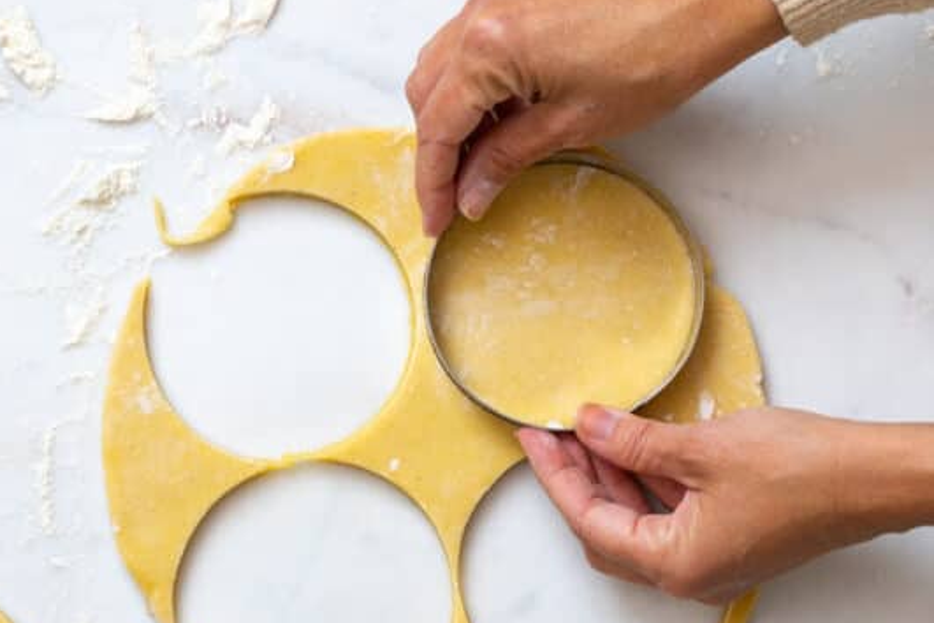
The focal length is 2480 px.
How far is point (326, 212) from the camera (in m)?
0.855
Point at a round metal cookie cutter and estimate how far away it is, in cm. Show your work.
Pixel: (658, 203)
Endpoints: (435, 351), (688, 231)
Span in pixels = √((688 - 435)² + (351 - 231)²) = 280 px
Physical span ≈ 9.5 cm
Distance from the camera = focal length × physical span / span in pixels = 2480 × 9.5 / 280 = 84.1 cm
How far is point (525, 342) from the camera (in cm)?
84.3
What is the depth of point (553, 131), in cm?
81.3
